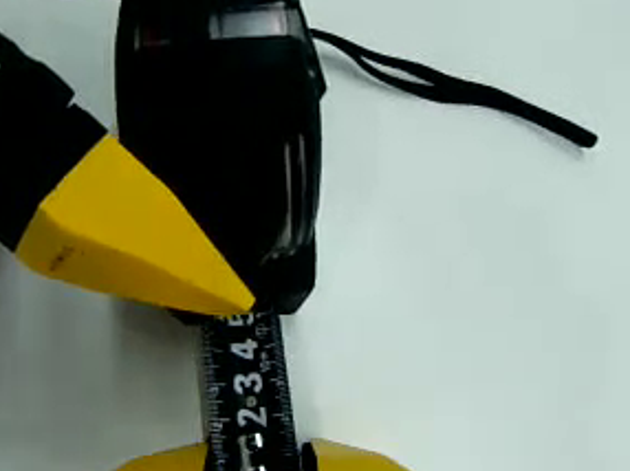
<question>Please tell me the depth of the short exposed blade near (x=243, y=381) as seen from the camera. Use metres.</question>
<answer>Around 0.12 meters</answer>
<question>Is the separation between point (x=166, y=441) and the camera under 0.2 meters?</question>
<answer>Yes</answer>
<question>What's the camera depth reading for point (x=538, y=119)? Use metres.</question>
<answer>Around 0.19 meters</answer>
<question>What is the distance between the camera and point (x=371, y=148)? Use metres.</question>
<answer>Around 0.18 meters</answer>
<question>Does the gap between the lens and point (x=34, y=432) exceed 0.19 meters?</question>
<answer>No</answer>
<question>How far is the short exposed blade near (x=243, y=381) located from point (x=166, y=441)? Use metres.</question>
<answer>Around 0.03 meters</answer>
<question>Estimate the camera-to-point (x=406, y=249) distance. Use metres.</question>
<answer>Around 0.16 meters</answer>
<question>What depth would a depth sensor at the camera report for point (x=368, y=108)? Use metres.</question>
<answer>Around 0.18 meters</answer>
